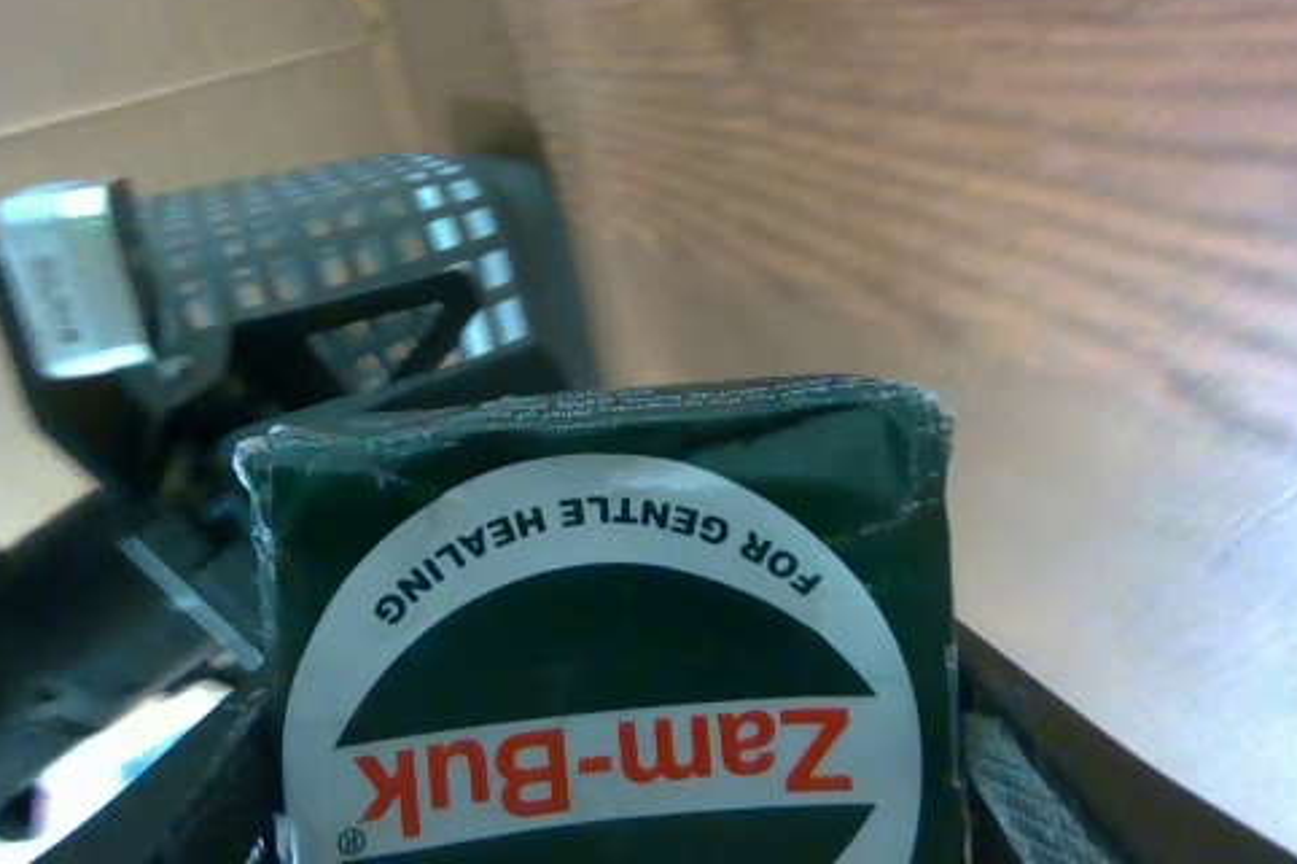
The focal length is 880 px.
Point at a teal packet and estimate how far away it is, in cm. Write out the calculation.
Location: (609, 585)
Opposite edges: (267, 636), (950, 616)
Span in the image = √((950 - 267)² + (636 - 616)²) = 683 px
Physical span ≈ 5.6 cm
Distance = focal length · physical span / span in the image = 880 · 5.6 / 683 = 7.2 cm
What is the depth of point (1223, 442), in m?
0.20
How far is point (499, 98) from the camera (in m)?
0.58
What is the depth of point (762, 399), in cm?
7.1
